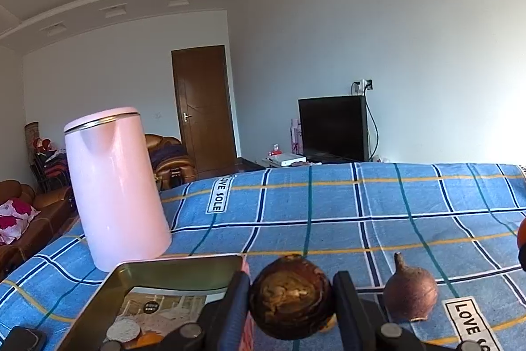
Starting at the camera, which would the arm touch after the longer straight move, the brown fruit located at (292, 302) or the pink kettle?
The pink kettle.
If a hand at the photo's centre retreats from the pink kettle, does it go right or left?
Right.
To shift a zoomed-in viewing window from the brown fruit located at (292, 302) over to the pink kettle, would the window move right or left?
Left.
